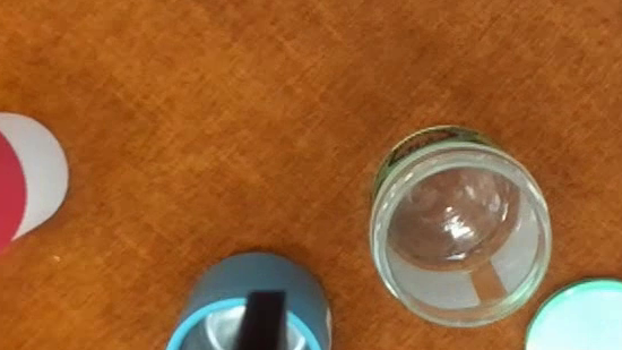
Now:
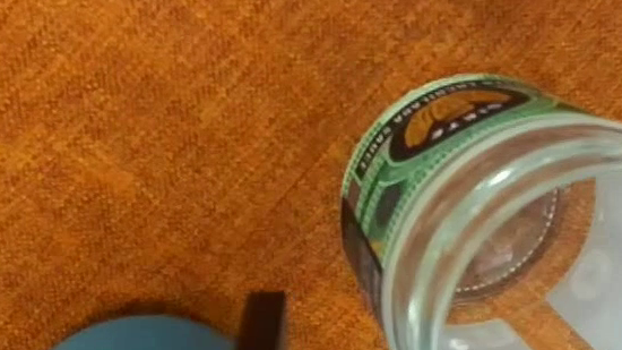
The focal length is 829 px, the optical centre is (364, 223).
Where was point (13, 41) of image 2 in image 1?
[203, 103]
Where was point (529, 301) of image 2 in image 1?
[480, 261]
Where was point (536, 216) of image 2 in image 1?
[488, 211]
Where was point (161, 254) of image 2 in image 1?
[271, 221]
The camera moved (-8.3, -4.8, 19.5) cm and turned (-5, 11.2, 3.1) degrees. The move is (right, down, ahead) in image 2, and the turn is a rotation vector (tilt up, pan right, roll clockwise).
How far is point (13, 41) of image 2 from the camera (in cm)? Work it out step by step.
Same point in image 1: (203, 103)
Lens distortion: small
Corrected for the turn = (203, 103) rotated by (5, -11.2, -3.1) degrees = (12, 32)
Disparity in y = 32 - 41 = -9 px, too small to triangulate
Depth by eye ≈ 24.8 cm
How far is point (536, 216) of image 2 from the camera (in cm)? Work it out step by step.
Same point in image 1: (488, 211)
Lens distortion: small
Corrected for the turn = (488, 211) rotated by (5, -11.2, -3.1) degrees = (322, 136)
Disparity in x = 322 - 536 = -214 px
Pixels from centre = 322 - 364 = -42 px
Depth = (focal length · move right - pixels from centre · move ahead) / disparity = (829 · (-8.3) - (-42) · 19.5) / (-214) = (-6880.7 - (-819)) / (-214) = -6061.7 / (-214) = 28.3 cm
